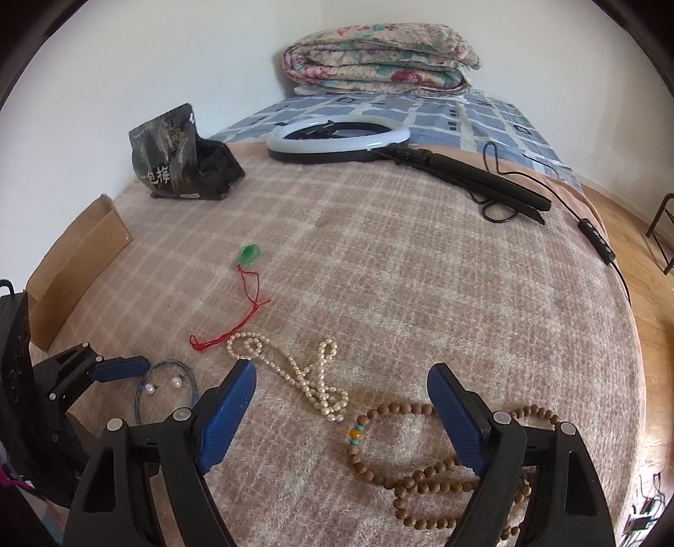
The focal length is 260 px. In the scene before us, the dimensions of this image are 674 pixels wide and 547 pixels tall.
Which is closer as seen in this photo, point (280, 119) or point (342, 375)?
point (342, 375)

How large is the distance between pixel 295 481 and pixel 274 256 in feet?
0.604

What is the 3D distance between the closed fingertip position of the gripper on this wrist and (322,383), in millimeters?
32

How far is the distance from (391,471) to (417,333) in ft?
0.305

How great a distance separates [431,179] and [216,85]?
810mm

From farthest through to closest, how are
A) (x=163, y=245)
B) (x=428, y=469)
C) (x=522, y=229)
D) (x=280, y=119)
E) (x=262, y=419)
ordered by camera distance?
(x=280, y=119), (x=163, y=245), (x=522, y=229), (x=262, y=419), (x=428, y=469)

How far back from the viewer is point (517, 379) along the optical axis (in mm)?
136

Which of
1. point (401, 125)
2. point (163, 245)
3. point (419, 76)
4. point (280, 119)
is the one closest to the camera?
point (163, 245)

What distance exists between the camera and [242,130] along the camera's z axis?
0.615 metres

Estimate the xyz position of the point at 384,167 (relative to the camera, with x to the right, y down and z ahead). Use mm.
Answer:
(62, -169, 318)

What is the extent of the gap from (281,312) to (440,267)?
13.3 centimetres

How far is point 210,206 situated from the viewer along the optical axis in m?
0.310

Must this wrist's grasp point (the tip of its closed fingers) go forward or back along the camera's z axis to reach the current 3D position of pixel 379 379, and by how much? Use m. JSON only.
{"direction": "forward", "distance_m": 0.024}

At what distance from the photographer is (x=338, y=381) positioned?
15.5 centimetres

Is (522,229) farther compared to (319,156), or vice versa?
(319,156)

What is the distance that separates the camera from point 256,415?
0.475 feet

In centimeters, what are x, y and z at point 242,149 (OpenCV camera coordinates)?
(-19.6, -29.0, 44.4)

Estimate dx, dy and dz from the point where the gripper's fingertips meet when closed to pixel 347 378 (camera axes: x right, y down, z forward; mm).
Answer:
(4, 17, 27)

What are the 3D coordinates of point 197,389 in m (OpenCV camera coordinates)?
(-0.102, 0.070, 0.158)

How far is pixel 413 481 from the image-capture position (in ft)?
0.346

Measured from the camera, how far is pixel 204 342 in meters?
0.181

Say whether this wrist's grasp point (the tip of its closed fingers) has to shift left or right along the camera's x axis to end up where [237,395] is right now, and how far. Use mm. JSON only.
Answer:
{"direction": "left", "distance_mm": 43}

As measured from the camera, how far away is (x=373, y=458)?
123mm

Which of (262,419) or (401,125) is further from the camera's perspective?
(401,125)

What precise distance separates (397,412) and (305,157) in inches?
13.53

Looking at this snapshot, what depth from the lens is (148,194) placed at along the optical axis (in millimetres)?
401

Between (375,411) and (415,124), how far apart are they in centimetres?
61.4
